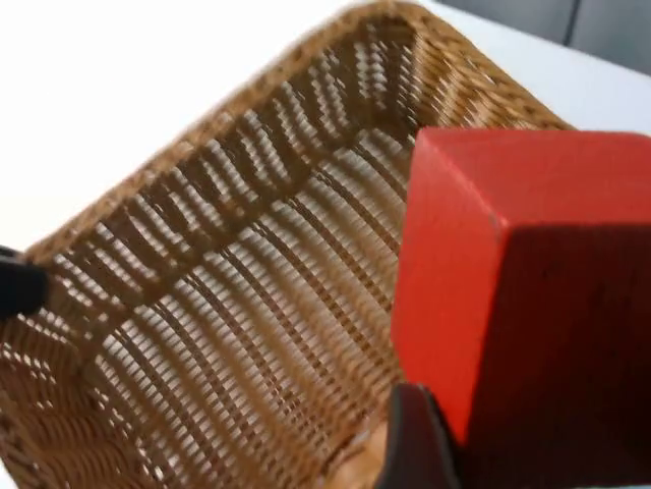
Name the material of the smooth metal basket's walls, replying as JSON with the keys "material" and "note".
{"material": "woven wicker-like strands", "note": "The basket is not smooth metal; it is woven."}
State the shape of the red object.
Box-like, roughly a cube
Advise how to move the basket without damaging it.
Hold it gently by its sturdy rim and avoid crushing or snagging the thin strands.
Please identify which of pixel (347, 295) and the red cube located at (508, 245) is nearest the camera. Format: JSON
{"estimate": "red cube located at (508, 245)"}
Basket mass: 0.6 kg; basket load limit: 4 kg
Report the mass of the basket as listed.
0.6 kg
